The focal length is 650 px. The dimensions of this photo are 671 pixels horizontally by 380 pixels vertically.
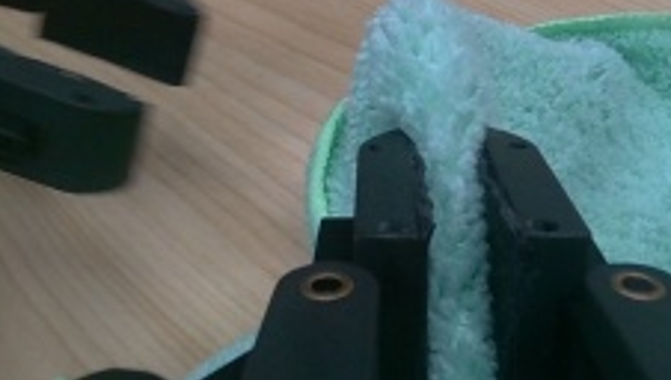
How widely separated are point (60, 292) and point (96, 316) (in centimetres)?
1.6

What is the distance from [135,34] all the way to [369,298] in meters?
0.123

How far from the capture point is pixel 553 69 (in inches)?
5.48

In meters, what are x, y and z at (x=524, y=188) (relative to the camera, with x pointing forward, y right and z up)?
(0.082, 0.024, 0.000)

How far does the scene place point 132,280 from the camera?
18.3 centimetres

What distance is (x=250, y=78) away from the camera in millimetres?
221

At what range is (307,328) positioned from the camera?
2.47 inches

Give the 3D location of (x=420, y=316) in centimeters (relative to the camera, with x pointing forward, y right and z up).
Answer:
(7.7, 1.0, -1.5)

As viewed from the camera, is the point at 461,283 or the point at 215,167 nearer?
the point at 461,283

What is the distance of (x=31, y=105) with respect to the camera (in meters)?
0.124

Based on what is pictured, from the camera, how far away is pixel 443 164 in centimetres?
9.5

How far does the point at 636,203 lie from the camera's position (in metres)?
0.134

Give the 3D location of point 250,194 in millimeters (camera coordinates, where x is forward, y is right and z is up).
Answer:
(189, -24, -1)

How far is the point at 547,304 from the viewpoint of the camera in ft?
0.240

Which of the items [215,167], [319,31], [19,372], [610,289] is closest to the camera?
[610,289]

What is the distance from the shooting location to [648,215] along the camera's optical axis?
13.1 cm

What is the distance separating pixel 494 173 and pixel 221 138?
133 mm

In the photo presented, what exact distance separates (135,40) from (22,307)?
0.270 feet

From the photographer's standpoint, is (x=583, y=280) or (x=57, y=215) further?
(x=57, y=215)

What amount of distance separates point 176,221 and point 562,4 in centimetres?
13.8

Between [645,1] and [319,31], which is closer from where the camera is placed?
[645,1]

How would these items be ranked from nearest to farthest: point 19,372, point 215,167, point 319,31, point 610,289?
1. point 610,289
2. point 19,372
3. point 215,167
4. point 319,31

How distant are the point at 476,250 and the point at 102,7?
12.0cm
